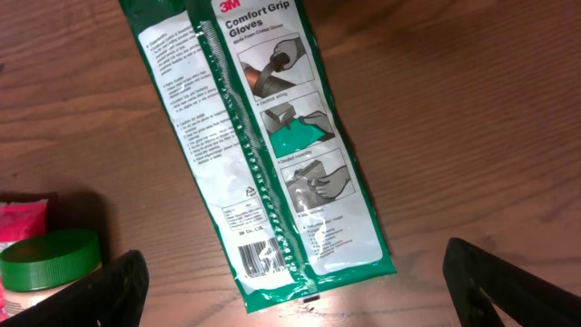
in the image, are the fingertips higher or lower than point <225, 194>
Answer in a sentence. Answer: In the image, the fingertips appear lower than point <225, 194>.
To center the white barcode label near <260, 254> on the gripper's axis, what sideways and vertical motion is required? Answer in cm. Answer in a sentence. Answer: It's 2.4 centimetres left and 10.6 centimetres down.
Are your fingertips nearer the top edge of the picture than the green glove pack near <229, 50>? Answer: No.
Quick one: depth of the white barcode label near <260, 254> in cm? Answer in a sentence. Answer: I'd estimate 25.2 centimetres.
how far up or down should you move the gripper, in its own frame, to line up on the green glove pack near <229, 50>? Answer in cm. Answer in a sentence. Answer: Move the gripper 5.5 centimetres up.
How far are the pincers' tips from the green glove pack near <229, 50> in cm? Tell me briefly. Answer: Looks like 18.2 centimetres.
